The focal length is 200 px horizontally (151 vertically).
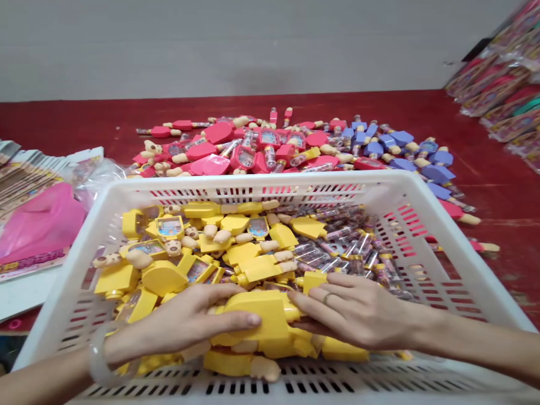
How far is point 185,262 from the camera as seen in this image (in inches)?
13.27

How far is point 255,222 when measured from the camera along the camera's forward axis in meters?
0.478

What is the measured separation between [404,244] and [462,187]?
410mm

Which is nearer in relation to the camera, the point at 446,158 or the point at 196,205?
the point at 196,205

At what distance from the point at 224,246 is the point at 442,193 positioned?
63.4cm

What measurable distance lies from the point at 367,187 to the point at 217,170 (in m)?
0.331

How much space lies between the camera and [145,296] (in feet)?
0.883

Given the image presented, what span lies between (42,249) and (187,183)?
431 millimetres

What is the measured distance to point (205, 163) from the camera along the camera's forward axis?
0.429 m

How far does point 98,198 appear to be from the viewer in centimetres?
31.3

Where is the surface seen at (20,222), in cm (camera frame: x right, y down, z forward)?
(-67.2, 6.8, 43.5)

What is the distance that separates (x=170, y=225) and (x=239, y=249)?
0.160 m

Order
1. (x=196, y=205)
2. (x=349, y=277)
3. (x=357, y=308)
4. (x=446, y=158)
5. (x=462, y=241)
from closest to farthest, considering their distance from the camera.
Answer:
(x=357, y=308) → (x=349, y=277) → (x=462, y=241) → (x=196, y=205) → (x=446, y=158)

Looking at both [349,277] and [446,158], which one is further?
[446,158]

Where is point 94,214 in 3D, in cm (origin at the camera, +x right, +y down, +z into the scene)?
(-30.0, 2.7, 29.5)

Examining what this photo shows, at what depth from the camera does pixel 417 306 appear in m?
0.219

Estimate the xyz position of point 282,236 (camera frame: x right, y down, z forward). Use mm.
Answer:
(25, 99, 437)

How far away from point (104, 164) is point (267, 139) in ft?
1.720

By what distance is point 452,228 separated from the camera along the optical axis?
0.344 metres

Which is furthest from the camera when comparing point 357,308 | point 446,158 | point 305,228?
point 446,158

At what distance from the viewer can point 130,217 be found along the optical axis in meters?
0.360

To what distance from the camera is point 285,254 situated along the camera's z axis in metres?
0.406

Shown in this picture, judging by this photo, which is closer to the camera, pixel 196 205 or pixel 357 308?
pixel 357 308
